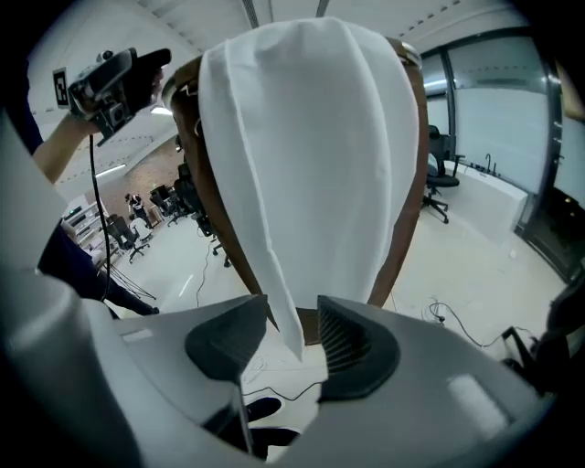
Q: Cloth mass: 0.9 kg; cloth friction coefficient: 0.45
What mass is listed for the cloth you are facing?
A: 0.9 kg
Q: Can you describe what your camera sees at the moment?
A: A white cloth hangs over a brown object right in front of my gripper's dark fingertips. Behind it is a bright room with office chairs, a pale floor and some loose cables. On the left, someone's hand is holding up a black device with a cable hanging from it.
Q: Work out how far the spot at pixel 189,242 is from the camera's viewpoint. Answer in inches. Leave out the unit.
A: 84.1
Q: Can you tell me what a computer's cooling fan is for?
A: It moves air across the hot parts of a computer to keep them from overheating.
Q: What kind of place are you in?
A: An office-like indoor room
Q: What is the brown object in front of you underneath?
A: The brown object is underneath a white cloth.
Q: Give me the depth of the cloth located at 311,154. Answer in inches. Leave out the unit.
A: 4.8
